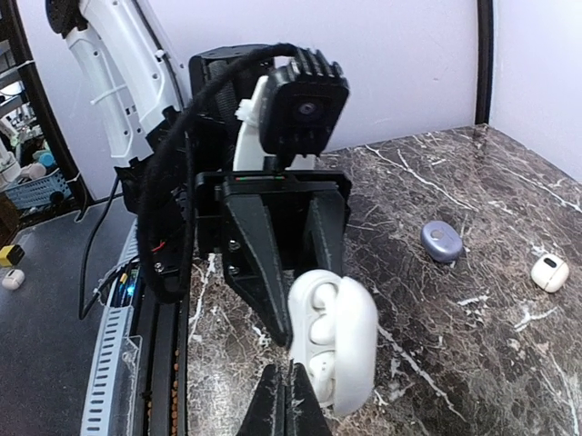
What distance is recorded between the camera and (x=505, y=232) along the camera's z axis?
0.358 meters

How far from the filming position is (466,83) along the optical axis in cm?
63.9

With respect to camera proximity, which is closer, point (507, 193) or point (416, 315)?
point (416, 315)

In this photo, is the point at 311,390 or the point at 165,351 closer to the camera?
the point at 311,390

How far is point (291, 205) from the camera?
0.602 feet

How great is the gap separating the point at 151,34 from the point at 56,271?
1.441 ft

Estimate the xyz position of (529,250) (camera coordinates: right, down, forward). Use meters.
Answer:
(0.328, 0.042, 0.322)

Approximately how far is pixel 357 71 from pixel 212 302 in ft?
1.748

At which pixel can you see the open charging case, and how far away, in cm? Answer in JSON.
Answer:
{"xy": [353, 331], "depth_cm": 11.2}

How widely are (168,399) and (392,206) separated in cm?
39.0

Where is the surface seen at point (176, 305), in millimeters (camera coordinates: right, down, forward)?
(-133, 109, 368)

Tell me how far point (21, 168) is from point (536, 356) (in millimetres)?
1470

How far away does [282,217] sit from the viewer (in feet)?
0.615

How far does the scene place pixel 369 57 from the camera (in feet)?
1.900

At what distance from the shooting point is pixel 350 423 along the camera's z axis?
222mm

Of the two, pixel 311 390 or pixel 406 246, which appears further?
pixel 406 246

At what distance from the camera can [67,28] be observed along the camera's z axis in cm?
25.6

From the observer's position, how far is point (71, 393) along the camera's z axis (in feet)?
0.867
